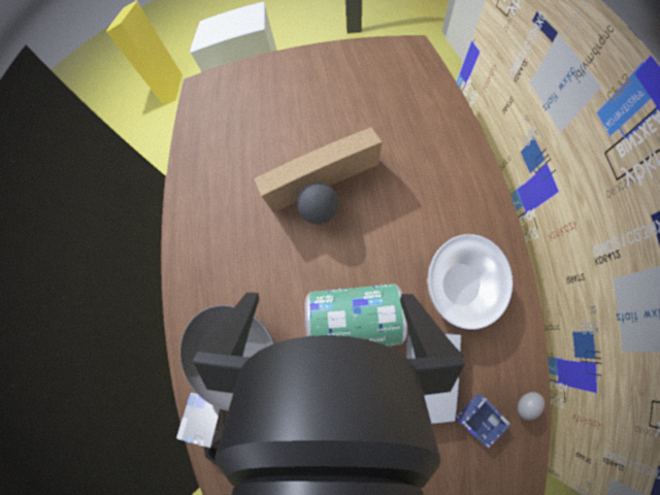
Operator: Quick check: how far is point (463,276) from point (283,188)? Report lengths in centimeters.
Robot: 27.5
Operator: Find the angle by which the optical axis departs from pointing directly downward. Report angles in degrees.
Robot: 15
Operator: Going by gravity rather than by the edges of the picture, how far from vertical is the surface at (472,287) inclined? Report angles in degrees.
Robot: 90
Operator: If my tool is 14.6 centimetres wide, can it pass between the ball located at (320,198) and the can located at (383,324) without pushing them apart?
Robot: No.
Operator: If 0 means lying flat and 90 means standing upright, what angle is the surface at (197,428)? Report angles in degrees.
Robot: 38
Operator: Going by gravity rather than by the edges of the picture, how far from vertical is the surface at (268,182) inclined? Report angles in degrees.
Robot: 90
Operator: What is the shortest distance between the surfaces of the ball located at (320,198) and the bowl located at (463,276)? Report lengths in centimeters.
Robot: 14.0
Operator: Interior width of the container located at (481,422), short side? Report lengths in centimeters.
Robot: 3.9
